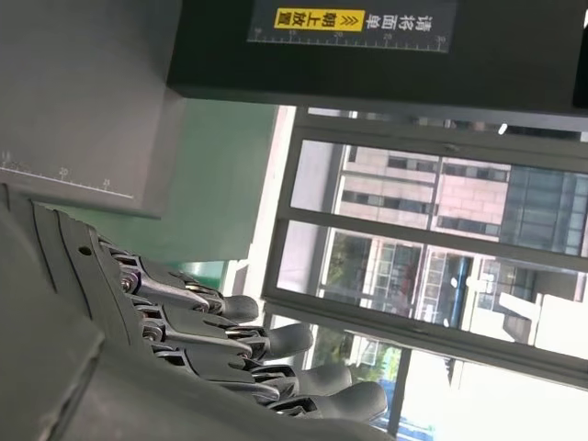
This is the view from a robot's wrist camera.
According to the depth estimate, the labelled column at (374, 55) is 0.37 meters from the camera.
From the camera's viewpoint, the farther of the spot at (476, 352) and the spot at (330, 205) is the spot at (330, 205).
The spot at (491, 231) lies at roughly 1.95 meters from the camera.
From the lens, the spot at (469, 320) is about 1.92 meters away.
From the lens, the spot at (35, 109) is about 0.32 meters away.
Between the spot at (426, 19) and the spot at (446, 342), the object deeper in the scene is the spot at (446, 342).
